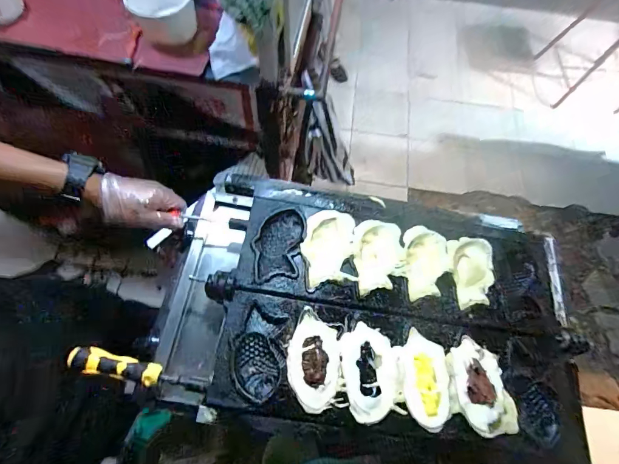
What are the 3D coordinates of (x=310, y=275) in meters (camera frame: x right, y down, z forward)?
(0.001, 0.067, 0.530)

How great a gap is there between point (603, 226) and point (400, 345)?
5.622ft

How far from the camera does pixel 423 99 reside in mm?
2086

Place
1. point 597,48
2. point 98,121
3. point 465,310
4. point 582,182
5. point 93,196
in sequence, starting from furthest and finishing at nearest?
point 597,48 → point 582,182 → point 98,121 → point 465,310 → point 93,196

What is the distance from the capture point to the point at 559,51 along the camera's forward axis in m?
1.936

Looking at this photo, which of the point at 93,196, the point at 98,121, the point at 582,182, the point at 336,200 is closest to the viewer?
the point at 93,196

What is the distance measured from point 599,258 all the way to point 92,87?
2089 millimetres

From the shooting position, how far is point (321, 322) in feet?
1.651

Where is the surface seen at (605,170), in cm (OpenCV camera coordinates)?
(136.9, -28.2, 160.0)

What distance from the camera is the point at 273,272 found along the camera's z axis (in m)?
0.528

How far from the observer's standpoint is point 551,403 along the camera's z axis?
496mm

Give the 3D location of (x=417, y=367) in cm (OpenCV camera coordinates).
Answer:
(14.9, 18.8, 48.2)

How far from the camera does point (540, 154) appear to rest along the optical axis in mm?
1712

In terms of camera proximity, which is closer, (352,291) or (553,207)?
(352,291)

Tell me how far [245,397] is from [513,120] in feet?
7.417

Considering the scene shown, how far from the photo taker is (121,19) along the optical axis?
0.686 meters

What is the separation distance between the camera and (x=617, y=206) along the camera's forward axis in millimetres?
1605

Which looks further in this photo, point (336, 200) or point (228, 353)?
point (336, 200)

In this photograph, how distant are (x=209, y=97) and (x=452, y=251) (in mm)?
568

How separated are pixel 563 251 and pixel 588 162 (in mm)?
437

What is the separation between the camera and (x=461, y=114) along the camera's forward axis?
2.088 metres

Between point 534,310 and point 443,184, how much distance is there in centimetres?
148.6
